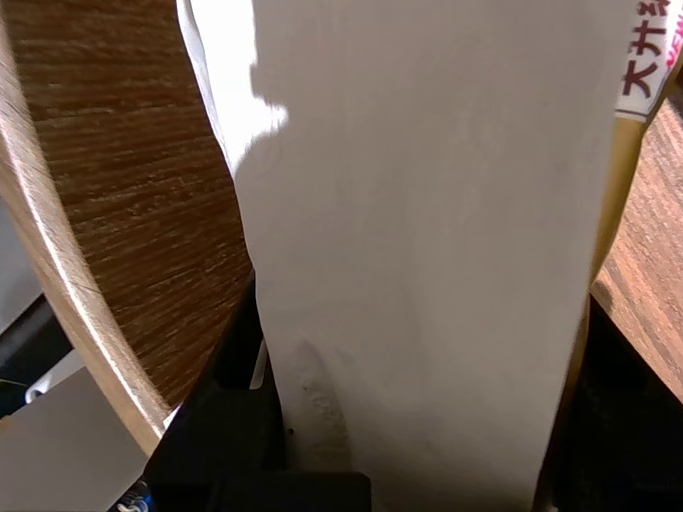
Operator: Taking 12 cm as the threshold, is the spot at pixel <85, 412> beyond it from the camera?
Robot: Yes.
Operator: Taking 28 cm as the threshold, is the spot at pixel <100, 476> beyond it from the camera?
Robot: No.
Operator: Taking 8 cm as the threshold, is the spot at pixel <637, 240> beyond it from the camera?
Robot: Yes.
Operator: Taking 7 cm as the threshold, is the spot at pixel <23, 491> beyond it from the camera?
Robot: Yes.
